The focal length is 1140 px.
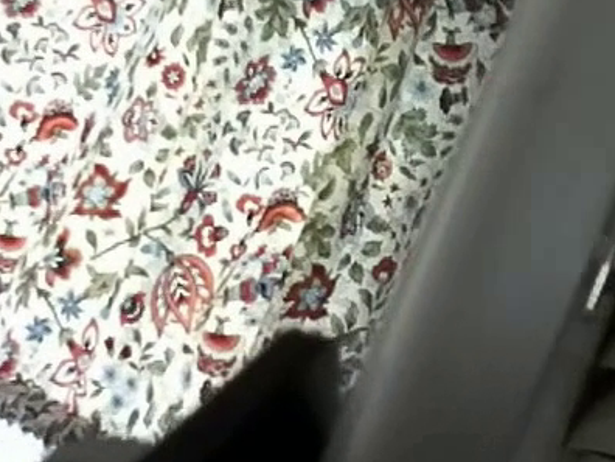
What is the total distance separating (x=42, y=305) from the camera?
875 mm

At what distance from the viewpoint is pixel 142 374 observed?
83.4 cm

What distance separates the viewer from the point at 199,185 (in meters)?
0.839

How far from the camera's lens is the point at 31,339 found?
2.862ft

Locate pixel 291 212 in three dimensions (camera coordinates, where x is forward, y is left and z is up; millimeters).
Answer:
(822, 11, 14)

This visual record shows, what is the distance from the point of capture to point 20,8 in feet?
3.121

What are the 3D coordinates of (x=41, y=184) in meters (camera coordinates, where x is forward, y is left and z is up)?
(0.911, 0.208, 0.037)

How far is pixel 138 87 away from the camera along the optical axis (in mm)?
872

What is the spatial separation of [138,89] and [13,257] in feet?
0.542

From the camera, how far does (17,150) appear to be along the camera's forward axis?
3.055 feet

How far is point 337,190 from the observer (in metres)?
0.780

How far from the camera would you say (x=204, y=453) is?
11.4 centimetres

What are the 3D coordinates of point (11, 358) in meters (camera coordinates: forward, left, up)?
(0.875, 0.220, -0.095)
